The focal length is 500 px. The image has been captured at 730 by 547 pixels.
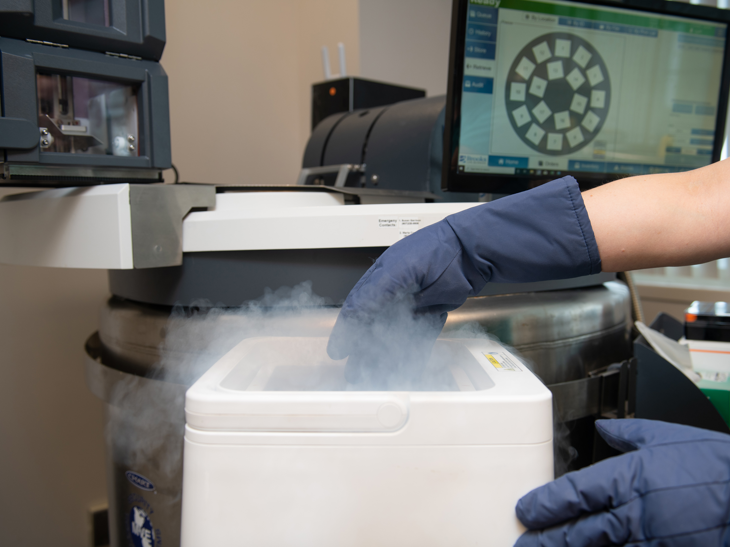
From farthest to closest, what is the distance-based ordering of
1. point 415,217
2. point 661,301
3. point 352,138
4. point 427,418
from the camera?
point 661,301 → point 352,138 → point 415,217 → point 427,418

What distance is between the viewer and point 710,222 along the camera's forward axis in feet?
1.74

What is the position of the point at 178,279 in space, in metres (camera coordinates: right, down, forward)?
(-0.22, 0.01, 0.61)

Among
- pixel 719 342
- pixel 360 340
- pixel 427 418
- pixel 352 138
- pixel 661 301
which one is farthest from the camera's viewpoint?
pixel 661 301

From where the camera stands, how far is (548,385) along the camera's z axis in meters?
0.63

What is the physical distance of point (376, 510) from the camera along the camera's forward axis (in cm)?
37

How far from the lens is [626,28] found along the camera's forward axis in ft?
2.79

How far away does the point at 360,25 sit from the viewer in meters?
1.60

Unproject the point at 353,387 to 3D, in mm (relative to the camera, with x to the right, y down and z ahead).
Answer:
(-11, 111, 485)

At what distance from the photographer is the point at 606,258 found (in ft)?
1.75

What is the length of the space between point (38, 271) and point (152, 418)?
0.73 meters

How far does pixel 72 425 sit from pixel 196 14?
112cm

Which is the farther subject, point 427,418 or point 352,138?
point 352,138

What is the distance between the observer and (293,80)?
1717 millimetres

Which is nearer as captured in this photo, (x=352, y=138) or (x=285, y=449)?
(x=285, y=449)

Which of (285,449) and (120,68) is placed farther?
(120,68)

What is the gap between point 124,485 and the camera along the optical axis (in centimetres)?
68

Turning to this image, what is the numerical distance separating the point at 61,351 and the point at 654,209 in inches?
48.6

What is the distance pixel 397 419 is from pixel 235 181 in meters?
1.33

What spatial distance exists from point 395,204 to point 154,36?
35cm

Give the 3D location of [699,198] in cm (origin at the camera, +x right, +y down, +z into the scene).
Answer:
(37, -8, 53)

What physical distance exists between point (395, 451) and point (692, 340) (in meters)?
0.74

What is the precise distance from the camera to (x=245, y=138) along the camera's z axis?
158 centimetres
